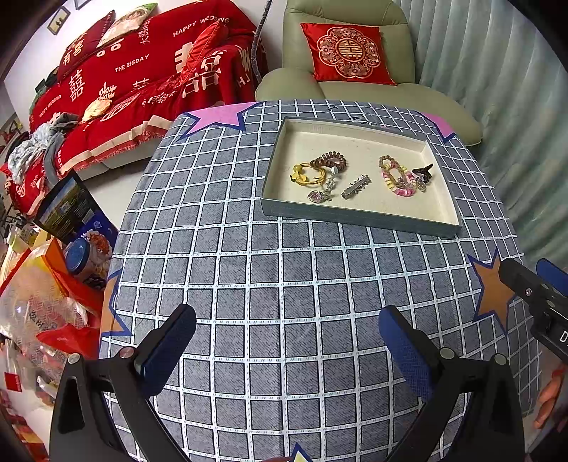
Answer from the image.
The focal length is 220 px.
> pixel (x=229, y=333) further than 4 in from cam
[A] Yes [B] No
A
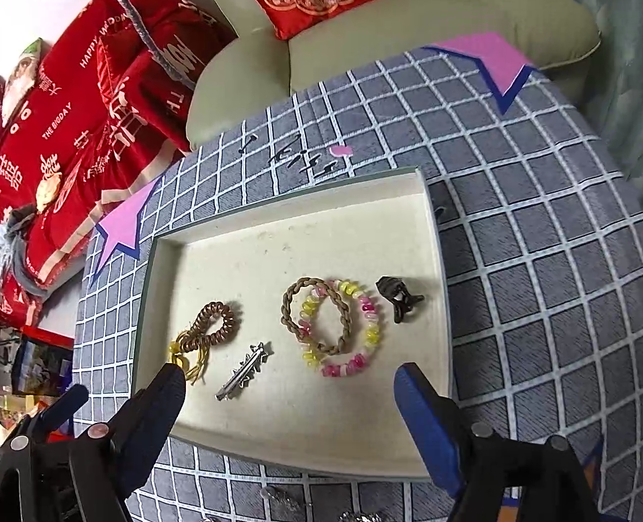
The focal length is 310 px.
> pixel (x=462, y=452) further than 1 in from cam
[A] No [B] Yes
B
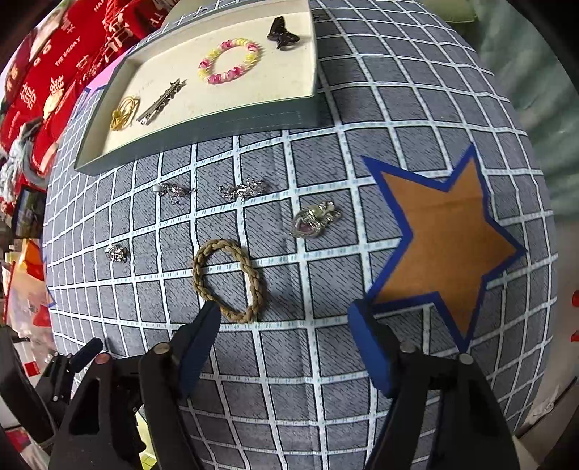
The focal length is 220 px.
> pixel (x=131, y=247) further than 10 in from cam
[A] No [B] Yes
A
